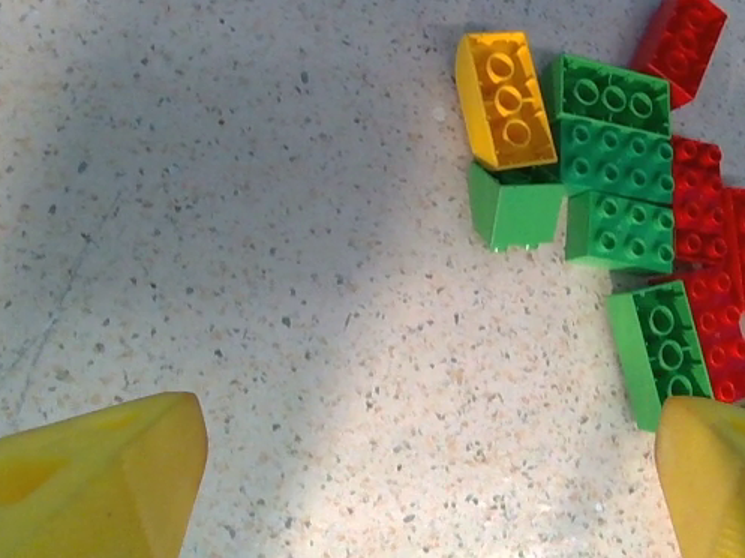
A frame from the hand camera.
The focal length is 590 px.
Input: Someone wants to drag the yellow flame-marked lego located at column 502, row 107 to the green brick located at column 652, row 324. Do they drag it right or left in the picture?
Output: Right.
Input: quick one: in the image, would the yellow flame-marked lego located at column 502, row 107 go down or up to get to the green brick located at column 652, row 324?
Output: Down.
